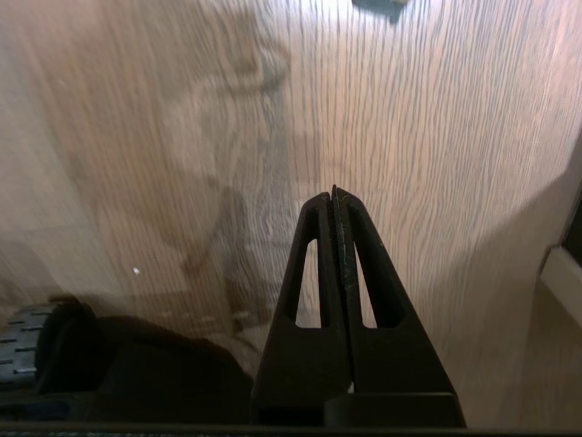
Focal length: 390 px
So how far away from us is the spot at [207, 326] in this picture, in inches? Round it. 24in
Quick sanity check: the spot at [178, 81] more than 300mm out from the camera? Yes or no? yes
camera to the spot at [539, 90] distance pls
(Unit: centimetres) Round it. 43cm
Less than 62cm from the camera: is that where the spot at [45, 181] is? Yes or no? yes
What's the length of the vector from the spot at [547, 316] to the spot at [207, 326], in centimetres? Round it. 57cm
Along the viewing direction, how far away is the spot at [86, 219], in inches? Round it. 19in
